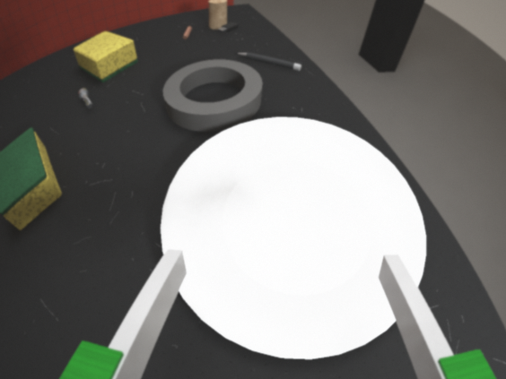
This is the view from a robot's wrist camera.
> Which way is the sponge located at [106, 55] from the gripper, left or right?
Left, as far as I can tell.
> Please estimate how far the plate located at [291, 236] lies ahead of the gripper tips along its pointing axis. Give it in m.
0.080 m along the approach axis.
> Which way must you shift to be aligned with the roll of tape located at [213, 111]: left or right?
Left!
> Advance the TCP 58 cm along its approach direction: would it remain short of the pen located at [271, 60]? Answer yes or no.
no
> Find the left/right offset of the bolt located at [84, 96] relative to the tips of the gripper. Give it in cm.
My estimate is 26.6 cm to the left.
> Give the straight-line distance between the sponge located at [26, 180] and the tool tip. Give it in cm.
Around 25.3 cm, I'd say.
